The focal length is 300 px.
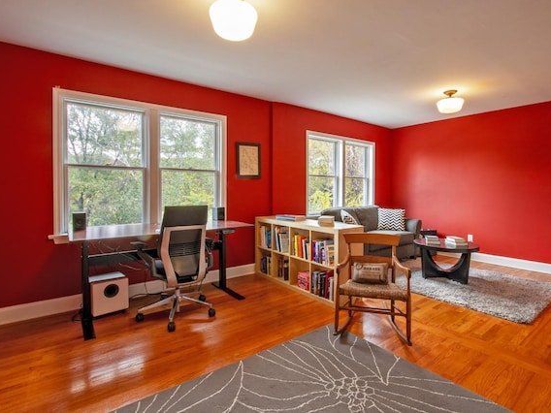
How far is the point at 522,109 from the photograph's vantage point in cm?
438

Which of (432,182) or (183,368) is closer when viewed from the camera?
(183,368)

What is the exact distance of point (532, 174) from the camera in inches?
170

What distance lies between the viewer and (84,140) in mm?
3114

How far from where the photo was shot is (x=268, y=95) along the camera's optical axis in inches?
161

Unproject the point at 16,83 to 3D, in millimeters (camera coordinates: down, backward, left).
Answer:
(-1098, -2747, 2308)

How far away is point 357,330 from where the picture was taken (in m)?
2.54

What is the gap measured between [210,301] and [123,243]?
44.1 inches

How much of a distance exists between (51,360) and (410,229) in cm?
496

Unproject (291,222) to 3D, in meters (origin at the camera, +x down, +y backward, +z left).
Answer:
(0.19, -3.58, -0.20)

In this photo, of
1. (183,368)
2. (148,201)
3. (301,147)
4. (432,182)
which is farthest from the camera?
(432,182)

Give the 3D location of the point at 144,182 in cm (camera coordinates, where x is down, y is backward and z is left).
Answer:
(-27, -346, 149)

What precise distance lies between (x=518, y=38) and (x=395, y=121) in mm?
3193

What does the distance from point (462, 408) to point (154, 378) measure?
182 centimetres

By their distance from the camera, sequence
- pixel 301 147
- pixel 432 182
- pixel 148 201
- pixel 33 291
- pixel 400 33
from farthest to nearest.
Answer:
pixel 432 182, pixel 301 147, pixel 148 201, pixel 33 291, pixel 400 33

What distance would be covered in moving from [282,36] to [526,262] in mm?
4763

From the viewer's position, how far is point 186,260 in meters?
2.73

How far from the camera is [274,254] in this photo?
394 centimetres

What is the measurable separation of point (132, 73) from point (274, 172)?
211 cm

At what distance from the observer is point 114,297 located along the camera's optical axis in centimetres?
288

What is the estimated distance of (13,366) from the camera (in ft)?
6.82

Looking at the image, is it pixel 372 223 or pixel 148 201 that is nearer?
pixel 148 201

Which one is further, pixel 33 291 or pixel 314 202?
pixel 314 202
